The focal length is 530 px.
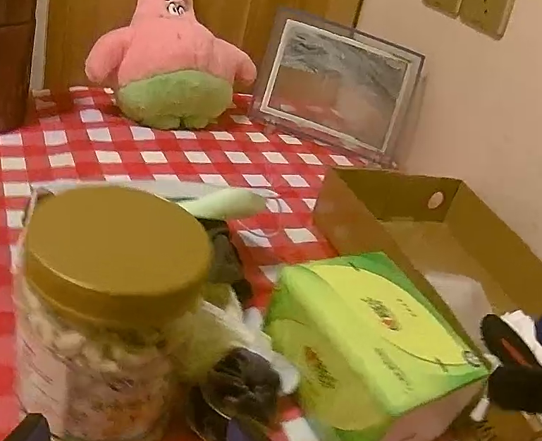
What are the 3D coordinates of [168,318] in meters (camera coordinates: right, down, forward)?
(-0.046, 0.044, 0.231)

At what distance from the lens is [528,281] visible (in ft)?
1.767

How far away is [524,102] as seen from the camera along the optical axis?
58.7 cm

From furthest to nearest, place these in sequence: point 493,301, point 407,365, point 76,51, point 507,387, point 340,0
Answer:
point 340,0 > point 76,51 > point 493,301 > point 407,365 > point 507,387

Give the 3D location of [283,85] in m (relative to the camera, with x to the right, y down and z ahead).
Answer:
(0.024, -0.190, 0.735)

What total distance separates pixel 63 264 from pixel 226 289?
0.167 meters

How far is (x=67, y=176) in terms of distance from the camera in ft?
1.696

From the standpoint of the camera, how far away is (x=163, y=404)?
0.898ft

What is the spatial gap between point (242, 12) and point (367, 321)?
1.965 ft

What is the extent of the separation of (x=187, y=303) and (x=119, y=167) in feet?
1.169

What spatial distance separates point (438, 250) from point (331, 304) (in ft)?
1.030

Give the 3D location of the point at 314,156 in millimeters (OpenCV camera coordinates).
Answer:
(61, -86, 713)

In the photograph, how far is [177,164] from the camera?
596 millimetres

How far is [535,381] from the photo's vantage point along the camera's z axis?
183 mm

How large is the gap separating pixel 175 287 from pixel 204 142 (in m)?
0.452

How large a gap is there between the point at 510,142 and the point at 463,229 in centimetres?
12.6

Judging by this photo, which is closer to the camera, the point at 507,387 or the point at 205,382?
the point at 507,387

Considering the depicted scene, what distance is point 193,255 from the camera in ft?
0.808

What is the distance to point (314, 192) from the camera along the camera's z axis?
62.8cm

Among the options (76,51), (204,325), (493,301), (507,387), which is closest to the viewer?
(507,387)

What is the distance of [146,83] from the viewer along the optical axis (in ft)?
2.013

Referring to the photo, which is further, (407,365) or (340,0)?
(340,0)

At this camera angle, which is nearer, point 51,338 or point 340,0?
point 51,338
